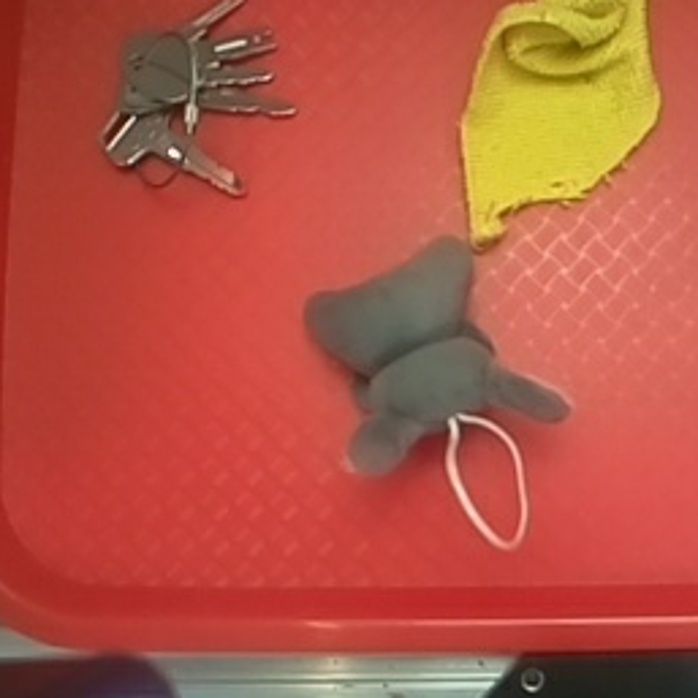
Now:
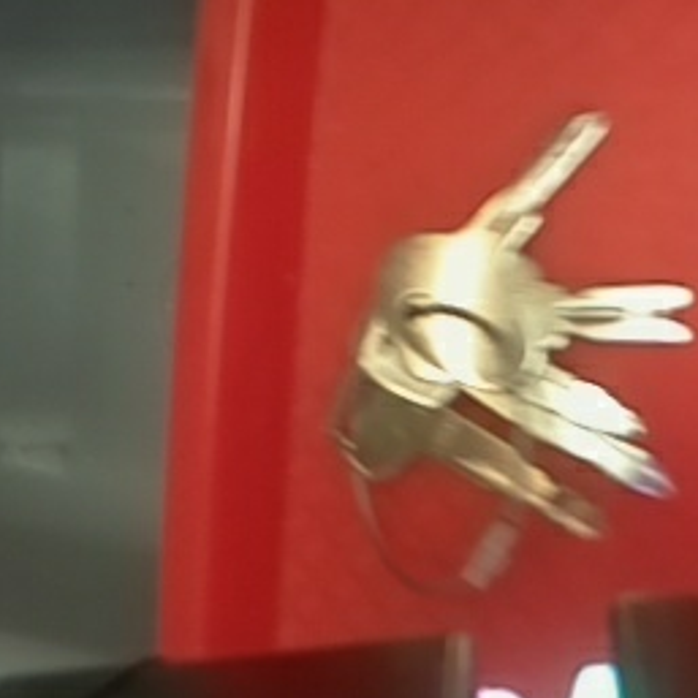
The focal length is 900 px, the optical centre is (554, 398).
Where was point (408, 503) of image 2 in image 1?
[81, 271]
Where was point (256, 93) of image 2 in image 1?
out of view
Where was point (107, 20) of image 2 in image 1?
out of view
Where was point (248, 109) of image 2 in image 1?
out of view
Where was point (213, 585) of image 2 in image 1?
out of view
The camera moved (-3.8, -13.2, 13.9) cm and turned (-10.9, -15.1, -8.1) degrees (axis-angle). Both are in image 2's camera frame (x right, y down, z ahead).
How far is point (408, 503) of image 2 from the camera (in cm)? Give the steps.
Same point in image 1: (81, 271)
Lens distortion: too large to triangulate
Depth ≈ 16.2 cm
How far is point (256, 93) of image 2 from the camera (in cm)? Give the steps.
Same point in image 1: out of view, so can't triangulate
Depth ≈ 15.1 cm
